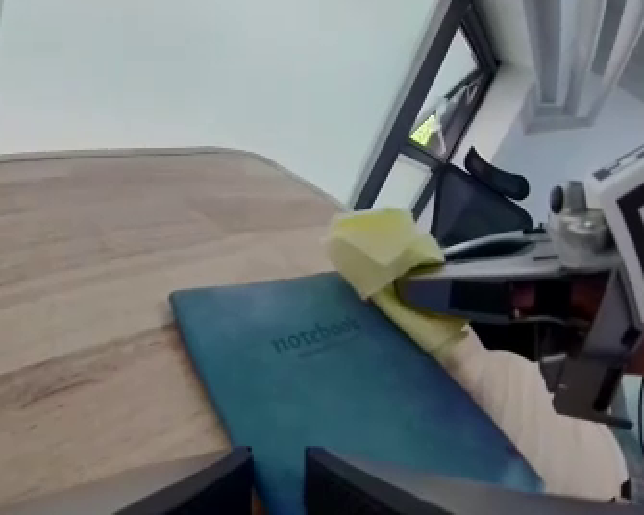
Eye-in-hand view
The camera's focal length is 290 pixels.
| camera-to-notebook near [345, 375] distance (millimetres) | 151 |
| the spot at pixel [337, 294] distance from lens (millimetres) | 211 |
| estimated 3D distance, the spot at pixel [214, 414] to the notebook near [345, 375] (millimetres) | 73 |
| the spot at pixel [320, 444] depth estimate (millimetres) | 117 |
| farther target (the spot at pixel [485, 248], the spot at pixel [466, 183]) | spot at pixel [466, 183] |
| nearer item, the spot at pixel [58, 223] vs the spot at pixel [214, 414] | spot at pixel [214, 414] |
| the spot at pixel [443, 298] range from camera (millimetres) | 177 |
